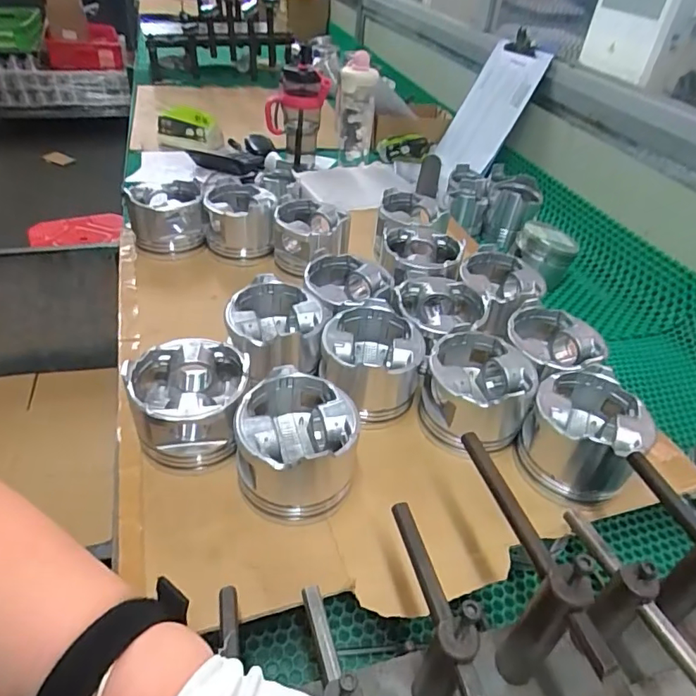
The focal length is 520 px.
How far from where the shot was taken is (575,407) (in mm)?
524

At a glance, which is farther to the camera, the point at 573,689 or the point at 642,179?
the point at 642,179

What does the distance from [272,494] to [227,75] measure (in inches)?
82.94

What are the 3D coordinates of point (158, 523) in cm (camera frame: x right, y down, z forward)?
(-15.7, 14.5, 43.0)

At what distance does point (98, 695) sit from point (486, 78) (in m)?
1.469

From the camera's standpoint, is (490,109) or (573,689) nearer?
(573,689)

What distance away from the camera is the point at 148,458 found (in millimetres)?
468

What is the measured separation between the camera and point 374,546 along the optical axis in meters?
0.428

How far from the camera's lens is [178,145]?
1.316 metres

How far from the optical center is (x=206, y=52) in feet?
6.544

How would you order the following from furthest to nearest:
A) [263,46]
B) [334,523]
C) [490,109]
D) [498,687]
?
[263,46] → [490,109] → [334,523] → [498,687]

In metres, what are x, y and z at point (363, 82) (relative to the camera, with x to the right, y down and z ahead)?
(0.035, -0.612, 1.200)

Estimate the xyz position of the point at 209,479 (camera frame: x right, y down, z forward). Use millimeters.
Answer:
(-124, 118, 467)

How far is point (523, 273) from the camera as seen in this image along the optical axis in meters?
0.649

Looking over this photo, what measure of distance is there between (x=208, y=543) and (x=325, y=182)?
98.6 cm

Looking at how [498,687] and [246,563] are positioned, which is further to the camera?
[246,563]

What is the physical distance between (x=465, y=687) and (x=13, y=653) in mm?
213

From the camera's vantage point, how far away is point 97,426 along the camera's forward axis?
114.9cm

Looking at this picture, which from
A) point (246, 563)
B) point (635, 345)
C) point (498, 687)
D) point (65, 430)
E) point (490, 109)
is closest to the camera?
point (498, 687)

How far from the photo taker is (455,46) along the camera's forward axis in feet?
5.249

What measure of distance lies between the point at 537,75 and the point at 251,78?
4.090 ft

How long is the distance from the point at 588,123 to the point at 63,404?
1.312 metres

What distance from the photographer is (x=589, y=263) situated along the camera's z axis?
40.81 inches
